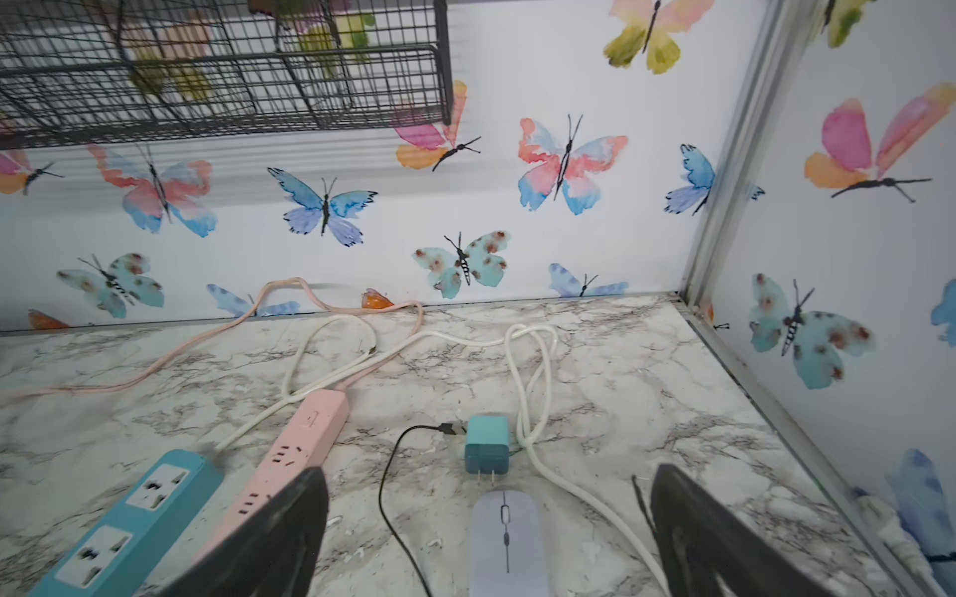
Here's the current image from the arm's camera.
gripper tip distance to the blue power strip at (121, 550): 13.2 inches
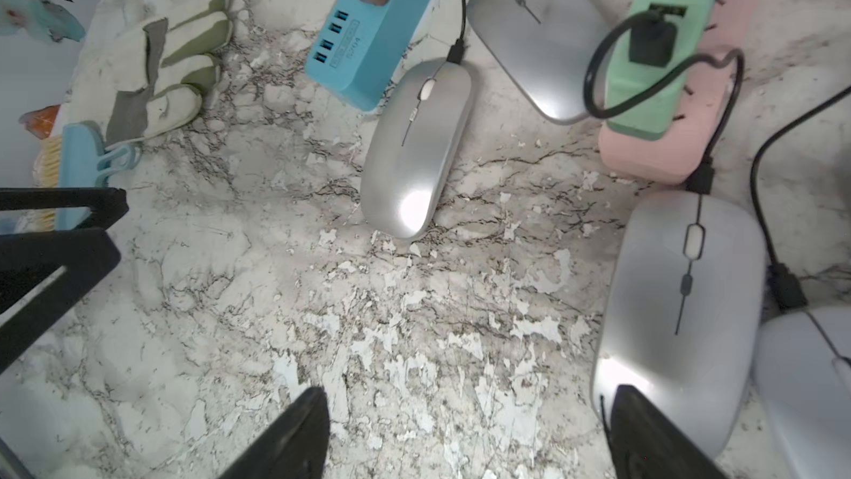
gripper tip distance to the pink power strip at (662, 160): 5.2 inches
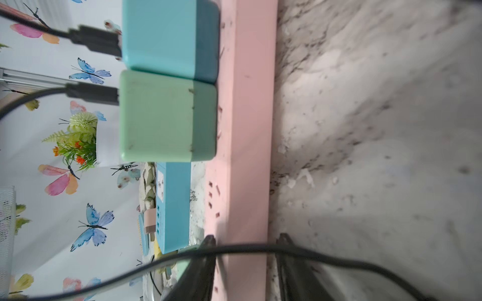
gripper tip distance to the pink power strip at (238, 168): 1.7 inches
